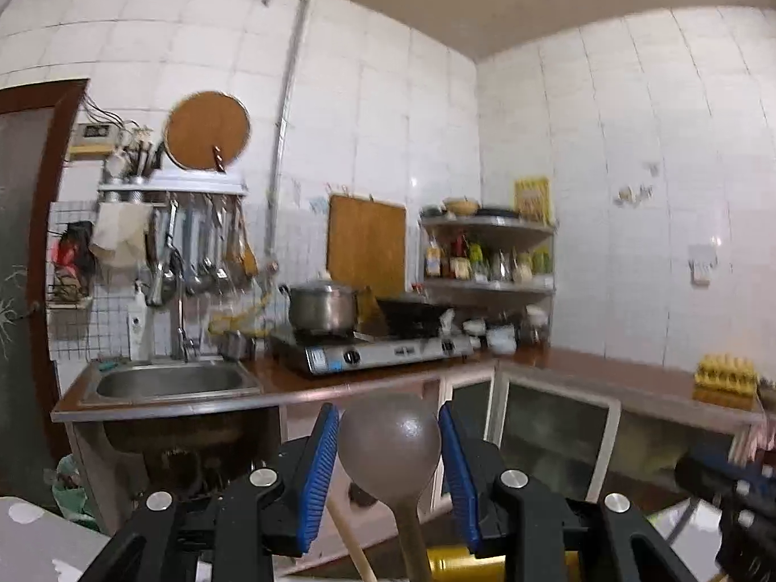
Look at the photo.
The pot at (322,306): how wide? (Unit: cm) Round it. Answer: 23 centimeters
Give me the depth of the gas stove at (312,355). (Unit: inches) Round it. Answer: 39 inches
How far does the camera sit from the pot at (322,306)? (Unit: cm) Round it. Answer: 114 centimeters
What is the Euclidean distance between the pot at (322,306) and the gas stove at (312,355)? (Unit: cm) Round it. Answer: 20 centimeters
